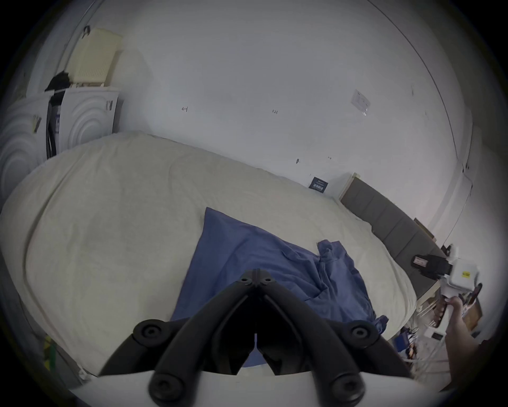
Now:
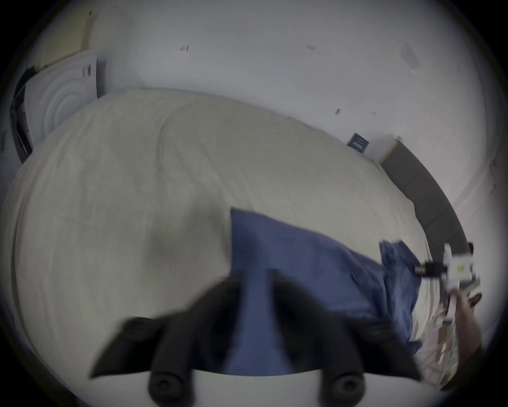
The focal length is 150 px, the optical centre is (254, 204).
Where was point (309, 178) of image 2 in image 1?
[256, 203]
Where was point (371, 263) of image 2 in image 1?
[303, 250]
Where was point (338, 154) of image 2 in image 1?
[291, 192]
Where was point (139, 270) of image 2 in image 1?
[148, 223]
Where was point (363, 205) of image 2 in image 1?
[304, 222]
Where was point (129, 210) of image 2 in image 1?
[146, 200]
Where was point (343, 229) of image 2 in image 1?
[277, 231]
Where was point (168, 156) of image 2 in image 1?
[169, 182]
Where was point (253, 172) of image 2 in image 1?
[217, 195]
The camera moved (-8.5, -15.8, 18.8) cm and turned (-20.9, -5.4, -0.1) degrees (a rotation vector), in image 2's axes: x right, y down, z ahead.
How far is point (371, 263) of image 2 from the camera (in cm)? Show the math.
In image 1: (303, 250)
Lens distortion: too large to triangulate
Depth ~ 27.6 cm
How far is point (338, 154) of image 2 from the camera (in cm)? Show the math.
In image 1: (291, 192)
Lens distortion: too large to triangulate
Depth ~ 63.4 cm
